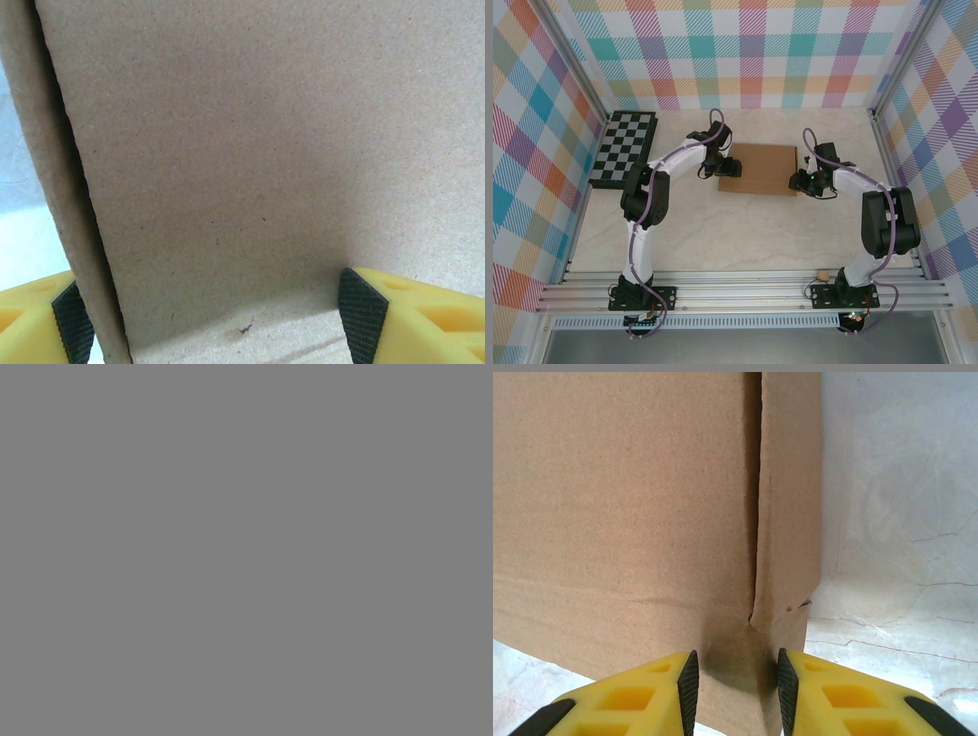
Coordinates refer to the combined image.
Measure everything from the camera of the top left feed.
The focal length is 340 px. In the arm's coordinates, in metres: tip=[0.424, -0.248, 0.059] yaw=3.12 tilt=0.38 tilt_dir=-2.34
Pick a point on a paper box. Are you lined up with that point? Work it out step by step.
Paper box: at (246, 123)
Where the gripper would land: (218, 286)
Gap right in the picture: about 0.003 m
Gap up in the picture: about 0.045 m
Picture right, in the arm's axes = (cos(yaw), sin(yaw)) = (cos(3.12), sin(3.12)) = (-1.000, 0.022)
Picture up, in the arm's axes = (-sin(yaw), cos(yaw)) = (-0.022, -1.000)
Move = gap right * picture right + gap up * picture up = 0.003 * (-1.000, 0.022) + 0.045 * (-0.022, -1.000) = (-0.004, -0.045) m
New position = tip + move = (0.424, -0.248) + (-0.004, -0.045) = (0.420, -0.293) m
Distance to move = sqrt((-0.004)^2 + (-0.045)^2) = 0.045 m
Lined up (within 0.02 m)? 0.045 >= 0.02, so no
